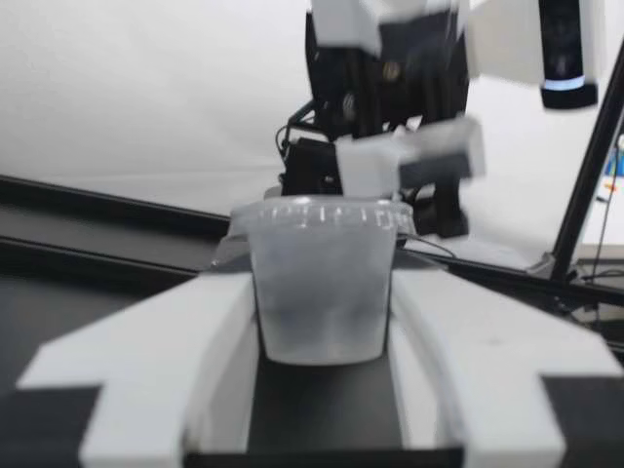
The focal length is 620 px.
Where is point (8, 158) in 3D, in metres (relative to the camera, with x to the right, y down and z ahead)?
(-0.427, -0.096, 0.821)

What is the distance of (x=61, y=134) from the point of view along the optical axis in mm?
830

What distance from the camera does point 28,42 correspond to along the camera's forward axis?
776 millimetres

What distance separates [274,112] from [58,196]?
1.034 ft

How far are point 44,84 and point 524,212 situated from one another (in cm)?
65.3

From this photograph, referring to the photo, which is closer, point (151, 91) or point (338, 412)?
point (338, 412)

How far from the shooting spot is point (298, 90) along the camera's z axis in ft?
2.906

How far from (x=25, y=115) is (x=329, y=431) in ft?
2.006

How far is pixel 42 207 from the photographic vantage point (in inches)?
28.42

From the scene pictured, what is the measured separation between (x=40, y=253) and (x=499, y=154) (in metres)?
0.571

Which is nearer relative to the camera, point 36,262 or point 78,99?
point 36,262

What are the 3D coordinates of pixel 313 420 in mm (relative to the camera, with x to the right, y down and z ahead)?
(-13, 140, 456)

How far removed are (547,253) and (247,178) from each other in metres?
0.431

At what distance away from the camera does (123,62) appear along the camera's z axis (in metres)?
0.813

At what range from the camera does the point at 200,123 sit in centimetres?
87.2

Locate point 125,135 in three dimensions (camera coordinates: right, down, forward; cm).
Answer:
(-28.2, -13.1, 85.2)

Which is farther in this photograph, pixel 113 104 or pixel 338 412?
pixel 113 104

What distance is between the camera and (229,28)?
829 millimetres

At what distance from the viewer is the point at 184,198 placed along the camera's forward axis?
87.7cm

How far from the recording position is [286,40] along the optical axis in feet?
2.798

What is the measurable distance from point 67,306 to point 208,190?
15.25 inches
